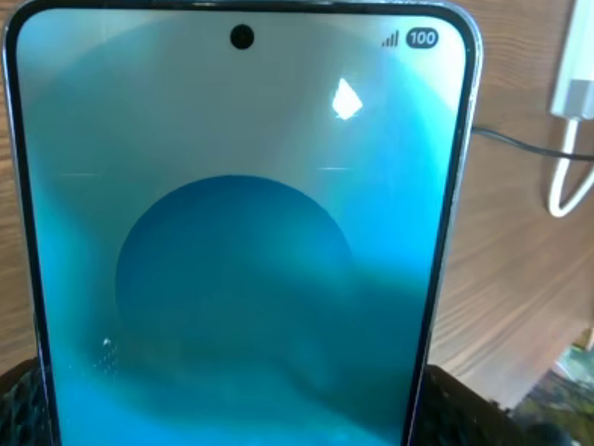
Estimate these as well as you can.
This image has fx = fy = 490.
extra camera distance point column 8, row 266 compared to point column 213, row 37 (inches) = 3
